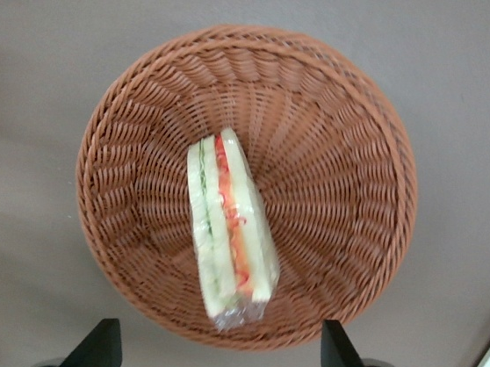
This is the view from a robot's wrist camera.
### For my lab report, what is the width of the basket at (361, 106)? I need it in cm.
28.3 cm.

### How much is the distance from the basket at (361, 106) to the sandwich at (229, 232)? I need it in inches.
5.4 in.

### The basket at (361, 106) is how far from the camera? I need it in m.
0.257 m.

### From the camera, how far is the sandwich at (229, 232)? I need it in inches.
10.0 in.

